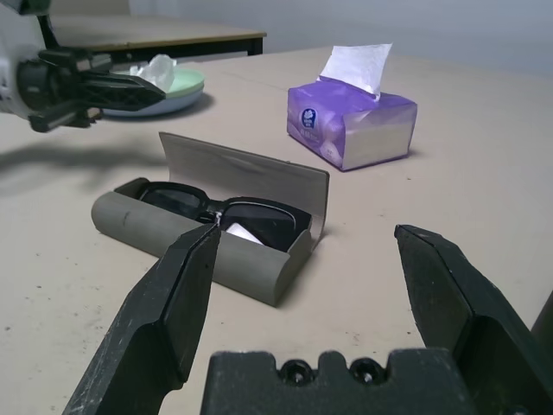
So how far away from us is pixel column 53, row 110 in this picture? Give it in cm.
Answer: about 28.3 cm
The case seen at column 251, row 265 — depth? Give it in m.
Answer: about 0.201 m
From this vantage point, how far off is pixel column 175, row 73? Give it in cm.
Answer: about 59.1 cm
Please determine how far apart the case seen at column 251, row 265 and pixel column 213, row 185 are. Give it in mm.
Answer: about 125 mm
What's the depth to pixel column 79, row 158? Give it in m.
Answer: about 0.360 m
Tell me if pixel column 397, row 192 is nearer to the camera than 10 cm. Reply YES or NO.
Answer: NO
